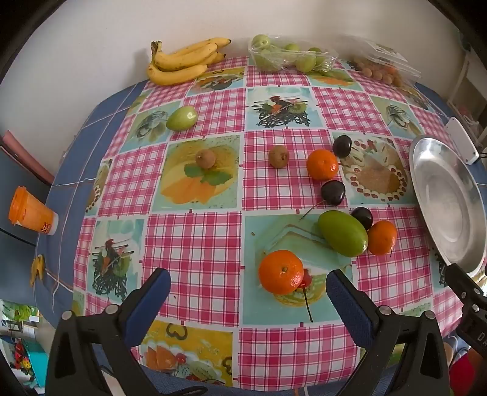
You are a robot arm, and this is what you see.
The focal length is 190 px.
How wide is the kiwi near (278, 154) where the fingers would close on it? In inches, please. About 0.9 inches.
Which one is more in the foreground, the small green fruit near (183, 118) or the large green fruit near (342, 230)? The large green fruit.
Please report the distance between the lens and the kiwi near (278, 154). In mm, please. About 201 millimetres.
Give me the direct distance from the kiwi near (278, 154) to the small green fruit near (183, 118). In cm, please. About 15.9 centimetres.
